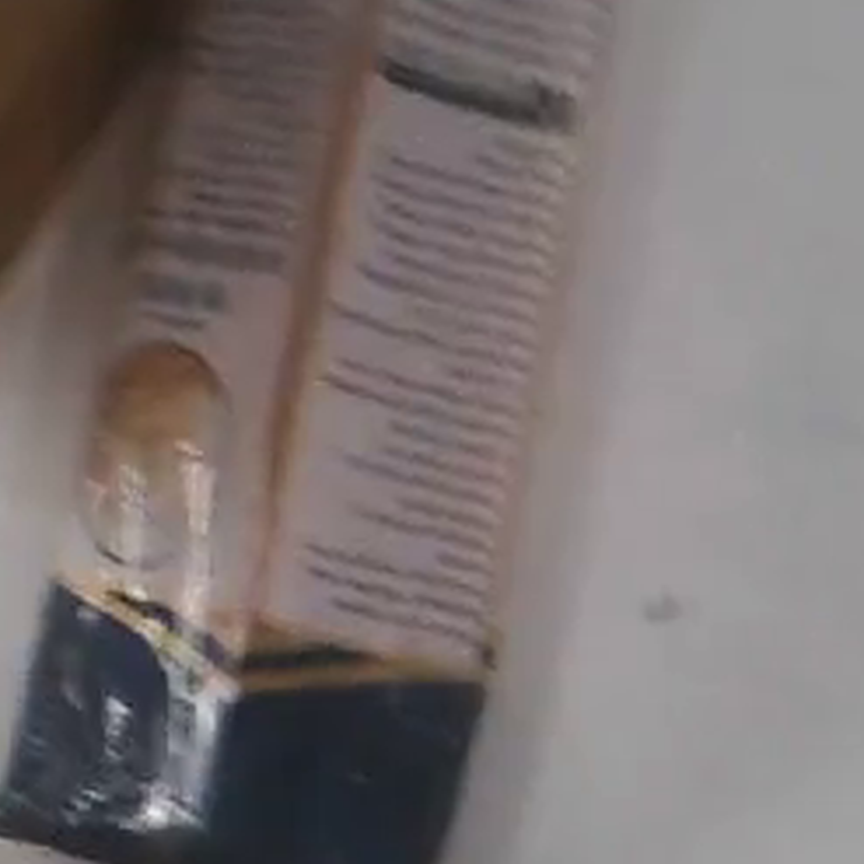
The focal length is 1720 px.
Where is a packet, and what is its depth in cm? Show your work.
Location: (271, 624)
Opposite edges: (123, 335), (538, 403)
Span in pixels = sqrt((538 - 123)^2 + (403 - 335)^2) = 421 px
True span: about 8.4 cm
Depth = focal length * true span / span in pixels = 1720 * 8.4 / 421 = 34.3 cm
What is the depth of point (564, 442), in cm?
36.4
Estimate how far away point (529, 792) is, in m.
0.359
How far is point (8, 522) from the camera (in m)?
0.366
